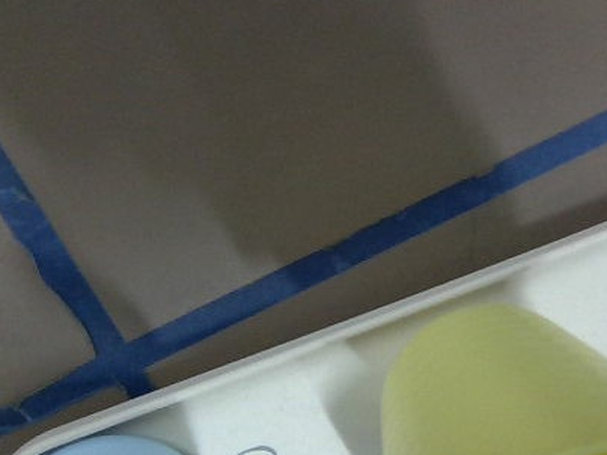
Which is the closer of the two, point (565, 425) or point (143, 440)? Reply in plain English. That would be point (565, 425).
Who is nearer to the camera, point (205, 104) or point (485, 398)? Reply in plain English. It looks like point (485, 398) is nearer.
How far does point (550, 9) lie from the point of view of this shot in m? Reply in plain English. Depth: 0.200m.
Give the 3D distance separating point (565, 425) and point (205, 104). Report lengths in m. Reply in plain English. Approximately 0.122m.
How far is point (70, 428) from where the picture was taken in m? Reply in plain English. 0.202m or so.
Work out how far point (532, 149) is from the camera's viewpoint. Report lengths in m. Reply in plain English. 0.211m or so.
